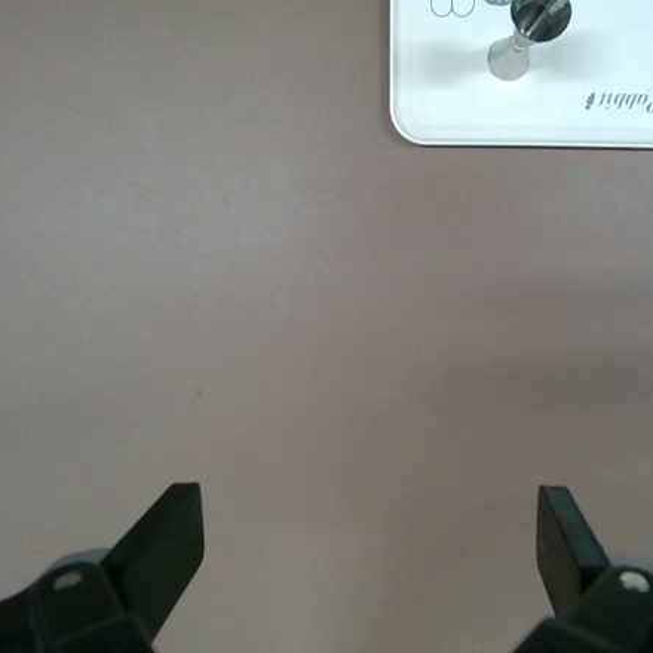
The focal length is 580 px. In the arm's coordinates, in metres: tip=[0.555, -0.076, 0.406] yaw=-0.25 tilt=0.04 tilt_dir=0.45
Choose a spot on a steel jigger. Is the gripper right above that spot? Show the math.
Steel jigger: at (540, 8)
Where the gripper would land: (383, 340)
Offset right in the picture: about 0.126 m
Offset up in the picture: about 0.265 m
Picture right, in the arm's axes = (cos(yaw), sin(yaw)) = (cos(-0.25), sin(-0.25)) = (0.969, -0.247)
Picture up, in the arm's axes = (-sin(yaw), cos(yaw)) = (0.247, 0.969)
Move = offset right * picture right + offset up * picture up = 0.126 * (0.969, -0.247) + 0.265 * (0.247, 0.969) = (0.188, 0.226) m
Target = tip + move = (0.555, -0.076) + (0.188, 0.226) = (0.743, 0.150) m
Length of the move = sqrt(0.188^2 + 0.226^2) = 0.294 m
Lined up (within 0.02 m)? 0.294 >= 0.02, so no
